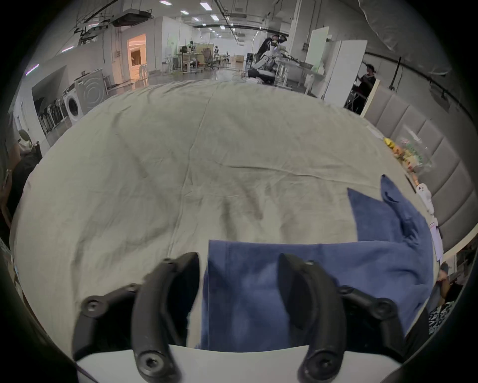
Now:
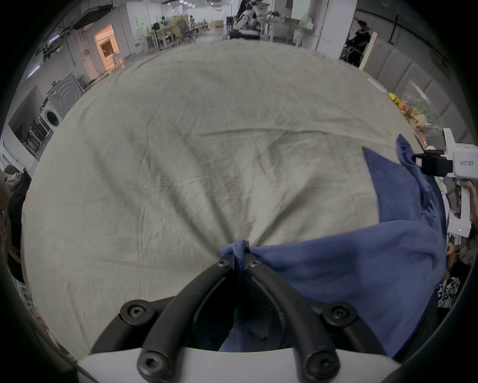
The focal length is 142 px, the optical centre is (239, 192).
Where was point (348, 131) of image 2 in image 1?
[336, 175]
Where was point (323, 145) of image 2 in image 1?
[314, 185]
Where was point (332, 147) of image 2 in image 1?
[321, 187]
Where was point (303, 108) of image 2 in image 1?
[304, 157]
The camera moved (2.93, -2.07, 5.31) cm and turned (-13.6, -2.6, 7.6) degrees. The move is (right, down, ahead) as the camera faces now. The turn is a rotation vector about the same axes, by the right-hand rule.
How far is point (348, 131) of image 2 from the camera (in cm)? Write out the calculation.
Same point in image 1: (336, 175)
Lens distortion: too large to triangulate
Depth by eye ≈ 15.2 cm
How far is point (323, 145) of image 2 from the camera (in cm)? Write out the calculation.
Same point in image 1: (314, 185)
Lens distortion: too large to triangulate
Depth by eye ≈ 13.6 cm
